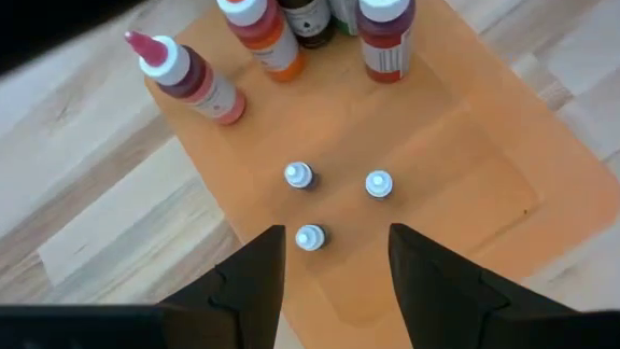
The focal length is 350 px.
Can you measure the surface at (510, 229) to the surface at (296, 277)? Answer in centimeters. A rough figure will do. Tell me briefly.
Best guess: 16 centimetres.
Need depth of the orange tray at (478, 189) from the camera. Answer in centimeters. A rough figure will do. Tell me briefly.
About 25 centimetres from the camera.
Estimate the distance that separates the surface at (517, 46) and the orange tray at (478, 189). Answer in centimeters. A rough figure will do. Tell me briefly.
Roughly 11 centimetres in a straight line.
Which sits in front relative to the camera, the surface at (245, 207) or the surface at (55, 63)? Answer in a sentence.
The surface at (245, 207) is in front.
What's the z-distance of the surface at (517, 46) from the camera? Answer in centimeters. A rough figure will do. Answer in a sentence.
The camera is 25 centimetres from the surface at (517, 46).
